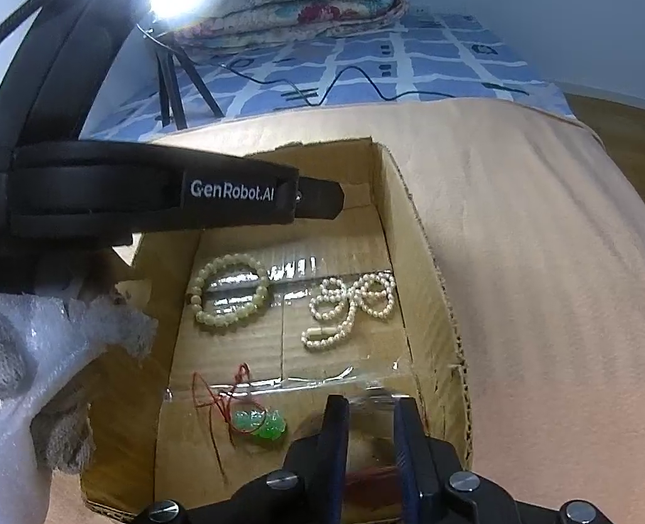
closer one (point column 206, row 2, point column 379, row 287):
point column 379, row 287
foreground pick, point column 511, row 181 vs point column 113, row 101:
point column 511, row 181
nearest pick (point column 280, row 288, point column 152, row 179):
point column 152, row 179
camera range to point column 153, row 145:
7.7 cm
